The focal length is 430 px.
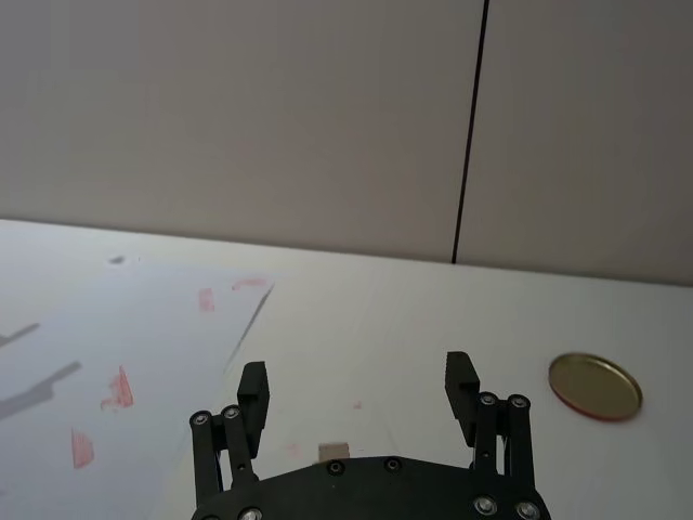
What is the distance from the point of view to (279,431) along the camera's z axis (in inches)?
12.21

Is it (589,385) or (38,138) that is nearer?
(589,385)

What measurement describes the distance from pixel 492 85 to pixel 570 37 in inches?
2.71

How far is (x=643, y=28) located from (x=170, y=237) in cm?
53.8

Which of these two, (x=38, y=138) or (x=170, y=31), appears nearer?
(x=170, y=31)

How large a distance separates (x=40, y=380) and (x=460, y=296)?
39.0cm

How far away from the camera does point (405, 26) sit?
1.234 feet

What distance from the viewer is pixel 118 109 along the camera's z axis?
48.1 cm

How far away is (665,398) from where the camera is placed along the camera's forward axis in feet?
1.068

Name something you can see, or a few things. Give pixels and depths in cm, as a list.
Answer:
- stamp (332,449): 29.5 cm
- round gold disc (593,386): 33.5 cm

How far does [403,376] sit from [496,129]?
0.813 feet

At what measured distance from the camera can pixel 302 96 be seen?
0.431 metres

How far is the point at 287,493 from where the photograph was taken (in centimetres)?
10.4

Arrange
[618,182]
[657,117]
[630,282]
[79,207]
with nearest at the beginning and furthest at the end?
[657,117] → [618,182] → [630,282] → [79,207]

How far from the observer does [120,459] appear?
0.291 metres

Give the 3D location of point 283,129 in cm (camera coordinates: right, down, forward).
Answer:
(-6.5, -14.0, 45.4)

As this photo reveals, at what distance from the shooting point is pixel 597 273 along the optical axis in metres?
0.464

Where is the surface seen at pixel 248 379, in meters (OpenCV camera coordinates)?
(-0.037, 0.046, 0.163)
